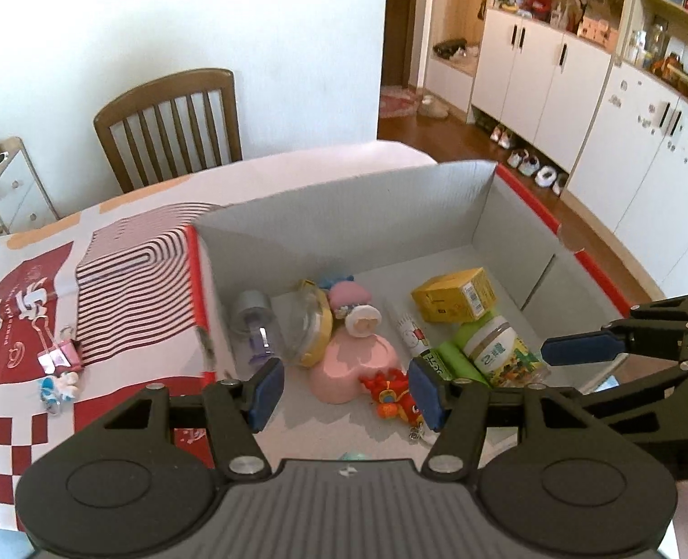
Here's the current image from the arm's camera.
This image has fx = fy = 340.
Q: distance camera the spot at pixel (218, 21)
[cm]
A: 72.8 cm
Q: How far is it from the spot at pixel (511, 132) over to the spot at pixel (378, 0) in cm?
A: 152.4 cm
Q: Please compare the spot at pixel (378, 0) and the spot at pixel (638, 299) and say which is nearer to the camera.
A: the spot at pixel (378, 0)
